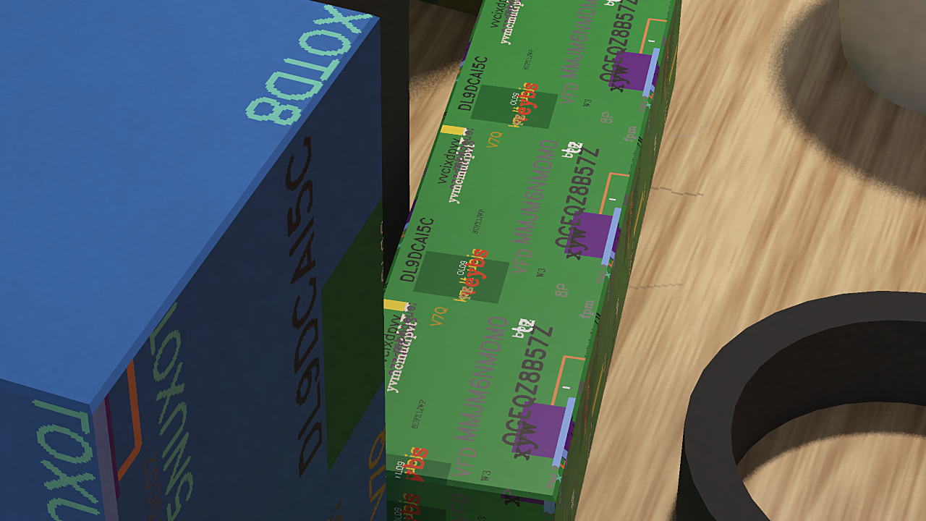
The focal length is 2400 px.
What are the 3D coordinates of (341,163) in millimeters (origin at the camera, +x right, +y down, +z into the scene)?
(-18, -15, 365)

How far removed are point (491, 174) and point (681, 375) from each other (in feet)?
0.202

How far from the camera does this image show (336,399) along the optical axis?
0.391 m

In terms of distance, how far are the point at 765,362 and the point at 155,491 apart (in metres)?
0.202

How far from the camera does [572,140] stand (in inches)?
20.90

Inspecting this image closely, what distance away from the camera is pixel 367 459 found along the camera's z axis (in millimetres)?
416

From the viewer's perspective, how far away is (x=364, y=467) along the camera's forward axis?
1.364 feet

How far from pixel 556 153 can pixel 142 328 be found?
0.748 ft

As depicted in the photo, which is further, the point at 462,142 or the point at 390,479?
the point at 462,142

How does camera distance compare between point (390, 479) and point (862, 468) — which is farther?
point (862, 468)

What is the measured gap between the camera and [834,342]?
510 mm

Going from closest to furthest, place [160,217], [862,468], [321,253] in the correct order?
[160,217] → [321,253] → [862,468]

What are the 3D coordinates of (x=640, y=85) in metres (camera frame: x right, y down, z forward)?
(0.040, -0.040, 0.547)

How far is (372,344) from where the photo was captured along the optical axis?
1.320ft

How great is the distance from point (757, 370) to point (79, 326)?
0.713ft

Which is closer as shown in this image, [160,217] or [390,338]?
[160,217]

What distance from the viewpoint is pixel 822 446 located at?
514 mm

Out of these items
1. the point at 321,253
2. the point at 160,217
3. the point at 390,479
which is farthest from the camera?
the point at 390,479

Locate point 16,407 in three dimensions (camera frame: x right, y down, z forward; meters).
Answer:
(-0.056, 0.019, 0.304)

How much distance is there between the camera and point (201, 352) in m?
0.329

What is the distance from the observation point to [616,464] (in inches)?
20.04

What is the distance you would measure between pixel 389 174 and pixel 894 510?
131mm
